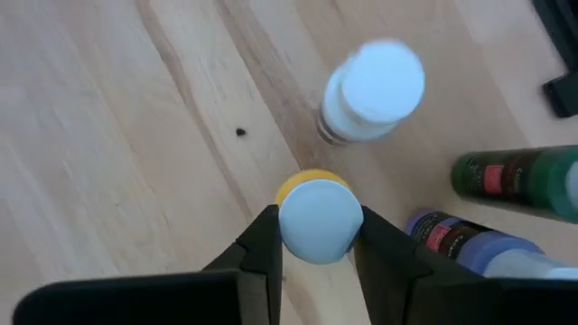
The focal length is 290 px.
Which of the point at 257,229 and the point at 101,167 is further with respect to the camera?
the point at 101,167

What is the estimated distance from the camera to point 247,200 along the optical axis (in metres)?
0.191

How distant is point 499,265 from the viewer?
10.9 cm

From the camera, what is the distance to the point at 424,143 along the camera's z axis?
19.0 centimetres

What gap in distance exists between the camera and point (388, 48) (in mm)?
90

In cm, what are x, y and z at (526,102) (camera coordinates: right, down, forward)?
(15.4, -4.1, 18.9)

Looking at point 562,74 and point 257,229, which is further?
point 562,74

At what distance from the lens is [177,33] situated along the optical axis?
19.1 cm

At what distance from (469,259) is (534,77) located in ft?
0.479

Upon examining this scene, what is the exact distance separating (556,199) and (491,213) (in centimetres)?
8.4

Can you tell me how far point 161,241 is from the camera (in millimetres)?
191

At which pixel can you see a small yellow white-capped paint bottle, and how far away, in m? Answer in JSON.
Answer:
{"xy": [318, 219], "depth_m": 0.088}

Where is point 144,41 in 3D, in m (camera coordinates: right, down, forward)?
(-0.097, -0.081, 0.191)

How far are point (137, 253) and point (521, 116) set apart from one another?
26.7cm

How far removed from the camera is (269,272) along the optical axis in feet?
0.206

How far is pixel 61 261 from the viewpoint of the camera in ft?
0.628

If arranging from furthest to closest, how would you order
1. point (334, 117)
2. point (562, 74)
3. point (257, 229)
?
1. point (562, 74)
2. point (334, 117)
3. point (257, 229)

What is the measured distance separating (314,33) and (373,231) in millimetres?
150
